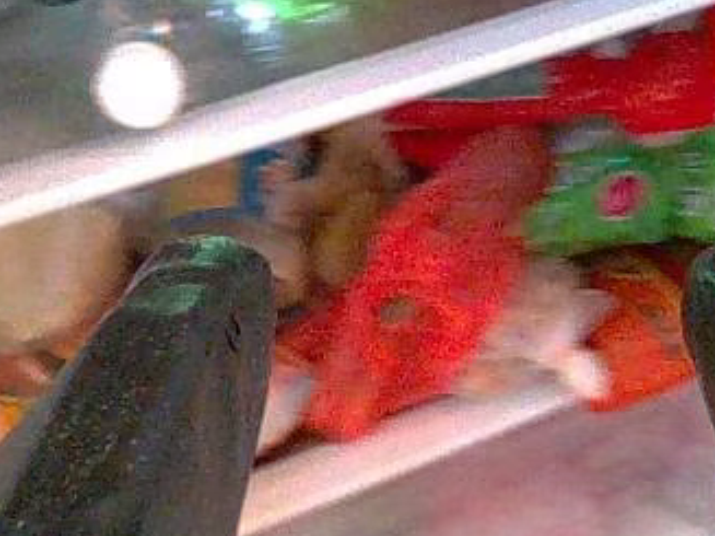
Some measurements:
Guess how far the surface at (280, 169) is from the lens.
470 millimeters

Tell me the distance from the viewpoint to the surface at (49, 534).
60 millimeters

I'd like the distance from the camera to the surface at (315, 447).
499 millimeters

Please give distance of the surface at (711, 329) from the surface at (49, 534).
71 millimeters

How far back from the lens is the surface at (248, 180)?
467 millimeters

